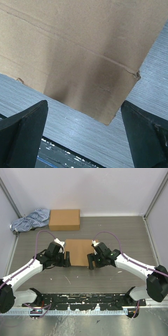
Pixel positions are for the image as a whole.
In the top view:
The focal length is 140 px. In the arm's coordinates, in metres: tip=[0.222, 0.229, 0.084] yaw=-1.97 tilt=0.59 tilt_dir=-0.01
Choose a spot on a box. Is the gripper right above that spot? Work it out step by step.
Box: pixel (73, 49)
Where the gripper would land: (82, 102)
Error right in the picture ≈ -0.004 m
Error up in the picture ≈ 0.056 m
Picture right, in the arm's axes = (cos(yaw), sin(yaw)) = (cos(-1.97), sin(-1.97)) = (-0.389, -0.921)
Picture up, in the arm's axes = (-sin(yaw), cos(yaw)) = (0.921, -0.389)
Move = error right × picture right + error up × picture up = -0.004 × (-0.389, -0.921) + 0.056 × (0.921, -0.389) = (0.053, -0.018) m
Goal = tip + move = (0.222, 0.229) + (0.053, -0.018) = (0.275, 0.211) m
Distance to move = √(0.053² + (-0.018)²) = 0.056 m
Lined up (within 0.02 m)? 0.056 ≥ 0.02, so no
